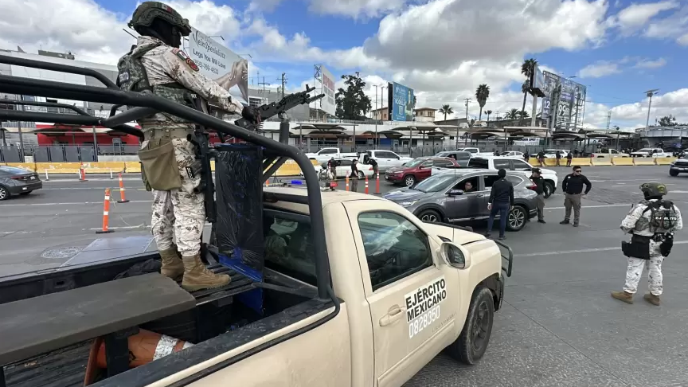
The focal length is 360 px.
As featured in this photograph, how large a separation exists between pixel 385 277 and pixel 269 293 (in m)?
0.77

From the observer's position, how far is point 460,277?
294 cm

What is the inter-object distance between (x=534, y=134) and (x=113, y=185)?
39.7 metres

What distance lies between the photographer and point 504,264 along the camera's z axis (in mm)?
5959

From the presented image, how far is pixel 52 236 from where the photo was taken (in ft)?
25.7

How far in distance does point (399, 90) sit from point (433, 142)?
362 inches

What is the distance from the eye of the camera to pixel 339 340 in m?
1.87

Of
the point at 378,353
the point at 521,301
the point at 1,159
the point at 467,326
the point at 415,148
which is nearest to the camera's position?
the point at 378,353

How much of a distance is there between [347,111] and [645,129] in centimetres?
5645

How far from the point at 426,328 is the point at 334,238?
1064mm

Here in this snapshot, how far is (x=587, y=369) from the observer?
128 inches

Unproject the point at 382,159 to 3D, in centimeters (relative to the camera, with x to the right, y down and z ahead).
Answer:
(251, -220, 2367)

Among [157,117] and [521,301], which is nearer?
[157,117]

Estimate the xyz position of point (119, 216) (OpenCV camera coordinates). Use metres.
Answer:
(-6.22, 0.63, 9.97)

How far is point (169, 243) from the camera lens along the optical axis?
2.57 meters

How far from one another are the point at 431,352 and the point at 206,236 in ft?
20.4

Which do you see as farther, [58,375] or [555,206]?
[555,206]

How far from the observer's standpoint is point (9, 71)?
22.7 metres

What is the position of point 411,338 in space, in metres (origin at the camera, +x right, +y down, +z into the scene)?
(0.45, 0.97, 2.40)

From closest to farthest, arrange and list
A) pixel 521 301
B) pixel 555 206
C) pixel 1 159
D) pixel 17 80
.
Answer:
pixel 17 80
pixel 521 301
pixel 555 206
pixel 1 159

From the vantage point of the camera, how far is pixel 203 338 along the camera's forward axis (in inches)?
92.3

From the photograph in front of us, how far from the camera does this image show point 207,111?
2.54 m

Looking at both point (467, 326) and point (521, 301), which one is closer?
point (467, 326)
